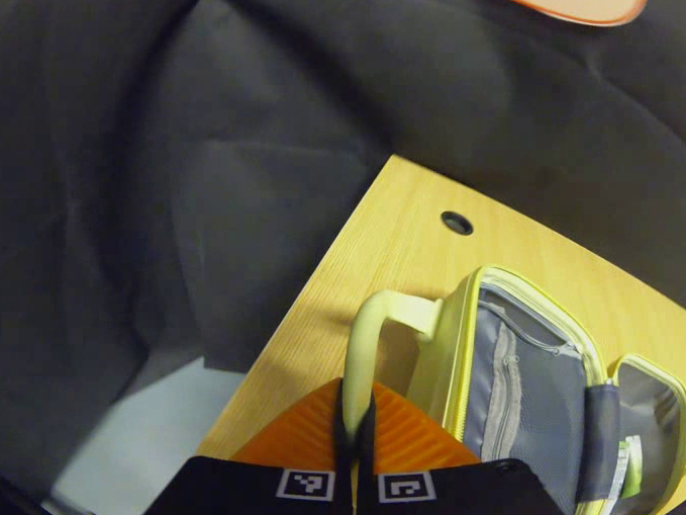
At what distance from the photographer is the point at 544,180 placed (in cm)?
48.0

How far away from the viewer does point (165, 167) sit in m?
0.49

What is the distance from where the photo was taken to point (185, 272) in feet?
2.22

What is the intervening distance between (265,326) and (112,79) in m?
0.72

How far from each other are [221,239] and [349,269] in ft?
1.26

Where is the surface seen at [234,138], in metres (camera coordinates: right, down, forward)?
(-0.193, -0.236, 0.511)

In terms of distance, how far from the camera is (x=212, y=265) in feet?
2.20

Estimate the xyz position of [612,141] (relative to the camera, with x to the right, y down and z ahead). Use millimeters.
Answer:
(437, -210, 355)

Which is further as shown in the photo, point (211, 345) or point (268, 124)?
point (211, 345)

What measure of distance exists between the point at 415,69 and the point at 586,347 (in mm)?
498

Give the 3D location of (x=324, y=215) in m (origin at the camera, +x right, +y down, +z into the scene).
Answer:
(-0.036, -0.095, 0.635)

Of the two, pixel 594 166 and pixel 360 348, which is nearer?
pixel 360 348

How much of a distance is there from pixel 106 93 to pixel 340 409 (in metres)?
0.49

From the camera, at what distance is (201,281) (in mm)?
699

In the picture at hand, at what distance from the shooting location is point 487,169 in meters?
0.52

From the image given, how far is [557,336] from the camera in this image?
284mm

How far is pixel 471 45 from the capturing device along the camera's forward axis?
1.148 ft

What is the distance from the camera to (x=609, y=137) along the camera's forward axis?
353 mm

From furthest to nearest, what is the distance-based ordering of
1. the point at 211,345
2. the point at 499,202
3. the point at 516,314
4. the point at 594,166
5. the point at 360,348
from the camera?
the point at 211,345 → the point at 499,202 → the point at 594,166 → the point at 516,314 → the point at 360,348

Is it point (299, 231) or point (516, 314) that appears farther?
point (299, 231)

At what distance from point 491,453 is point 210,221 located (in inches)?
24.28

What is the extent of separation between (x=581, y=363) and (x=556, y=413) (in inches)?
3.28

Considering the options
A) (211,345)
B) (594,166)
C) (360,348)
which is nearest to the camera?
(360,348)
